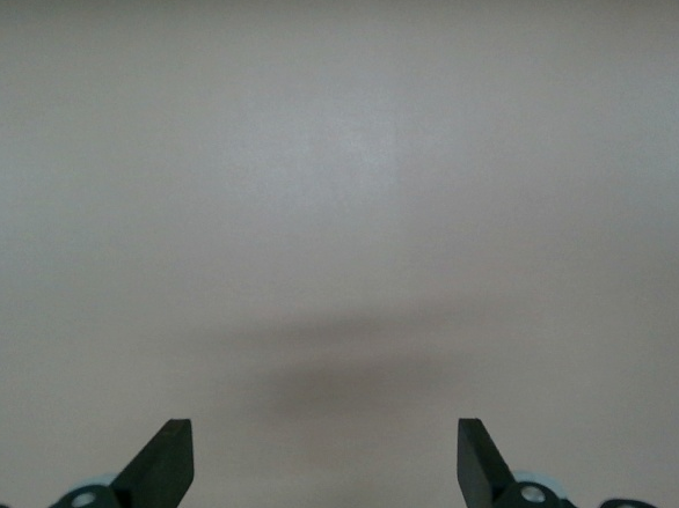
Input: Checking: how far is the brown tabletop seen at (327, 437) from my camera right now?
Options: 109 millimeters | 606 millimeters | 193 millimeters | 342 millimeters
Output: 606 millimeters
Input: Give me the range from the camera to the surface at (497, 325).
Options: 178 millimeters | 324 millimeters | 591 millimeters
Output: 591 millimeters
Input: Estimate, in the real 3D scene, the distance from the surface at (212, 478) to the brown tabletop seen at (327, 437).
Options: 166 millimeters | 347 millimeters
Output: 166 millimeters
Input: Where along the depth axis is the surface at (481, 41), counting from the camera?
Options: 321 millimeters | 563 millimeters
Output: 563 millimeters
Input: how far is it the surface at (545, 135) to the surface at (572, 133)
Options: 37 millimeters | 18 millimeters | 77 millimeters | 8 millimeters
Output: 37 millimeters
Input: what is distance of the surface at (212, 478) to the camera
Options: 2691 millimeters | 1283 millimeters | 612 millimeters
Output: 612 millimeters
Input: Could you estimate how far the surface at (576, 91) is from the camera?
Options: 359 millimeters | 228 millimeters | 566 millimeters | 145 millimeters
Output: 566 millimeters
